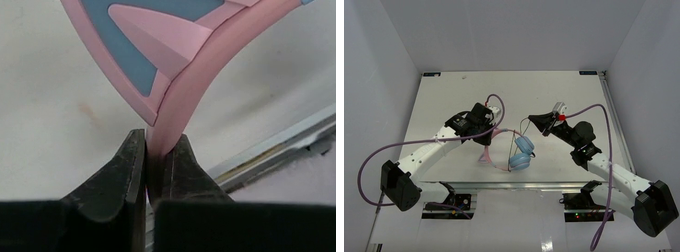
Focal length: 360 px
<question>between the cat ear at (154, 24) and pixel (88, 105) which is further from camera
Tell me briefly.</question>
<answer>Pixel (88, 105).</answer>
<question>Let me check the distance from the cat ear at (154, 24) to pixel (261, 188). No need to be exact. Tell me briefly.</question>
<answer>Estimated: 284 mm.</answer>
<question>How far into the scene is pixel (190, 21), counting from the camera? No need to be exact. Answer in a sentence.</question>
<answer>The depth is 93 mm.</answer>
